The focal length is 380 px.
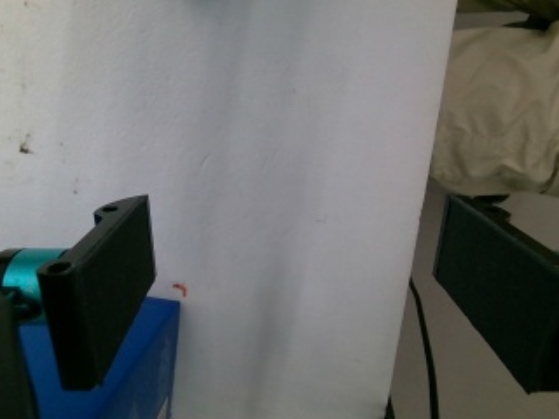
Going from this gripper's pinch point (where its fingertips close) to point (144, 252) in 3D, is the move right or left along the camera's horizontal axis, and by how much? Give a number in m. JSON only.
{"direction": "left", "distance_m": 0.041}

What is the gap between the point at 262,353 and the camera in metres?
0.244

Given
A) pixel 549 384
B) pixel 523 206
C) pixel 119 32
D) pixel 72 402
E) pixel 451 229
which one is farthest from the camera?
pixel 523 206

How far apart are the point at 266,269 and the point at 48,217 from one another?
0.146m

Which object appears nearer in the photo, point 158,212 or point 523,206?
point 158,212

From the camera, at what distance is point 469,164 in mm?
365

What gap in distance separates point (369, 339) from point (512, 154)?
220 millimetres

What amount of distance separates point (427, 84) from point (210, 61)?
0.429 feet

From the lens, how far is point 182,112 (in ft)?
0.759

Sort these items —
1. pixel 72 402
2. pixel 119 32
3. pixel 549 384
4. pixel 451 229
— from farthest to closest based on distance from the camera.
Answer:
pixel 119 32, pixel 72 402, pixel 451 229, pixel 549 384

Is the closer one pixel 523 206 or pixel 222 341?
pixel 222 341

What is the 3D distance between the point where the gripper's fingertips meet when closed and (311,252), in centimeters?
12.8

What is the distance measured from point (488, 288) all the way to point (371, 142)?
0.511 feet

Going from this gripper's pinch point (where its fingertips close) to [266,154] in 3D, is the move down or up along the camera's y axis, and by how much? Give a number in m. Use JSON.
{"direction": "up", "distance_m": 0.040}

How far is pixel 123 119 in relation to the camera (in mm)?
232

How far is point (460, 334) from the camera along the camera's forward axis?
933 mm

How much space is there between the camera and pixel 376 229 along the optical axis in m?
0.236

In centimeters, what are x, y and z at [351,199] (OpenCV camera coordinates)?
(4.4, -0.6, 23.5)

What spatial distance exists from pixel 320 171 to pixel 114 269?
0.168 m

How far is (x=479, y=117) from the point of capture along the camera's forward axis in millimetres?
344

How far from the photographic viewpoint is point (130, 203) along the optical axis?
0.314 feet

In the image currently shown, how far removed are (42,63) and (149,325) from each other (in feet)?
0.576

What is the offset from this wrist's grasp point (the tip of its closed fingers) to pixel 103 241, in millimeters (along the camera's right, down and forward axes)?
(-42, 0, -35)

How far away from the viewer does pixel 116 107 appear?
0.231 m

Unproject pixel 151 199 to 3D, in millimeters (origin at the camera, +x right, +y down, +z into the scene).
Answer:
(-82, -6, 236)

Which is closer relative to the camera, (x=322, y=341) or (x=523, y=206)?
(x=322, y=341)

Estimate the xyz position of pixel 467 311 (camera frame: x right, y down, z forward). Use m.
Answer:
(0.046, 0.025, 0.096)
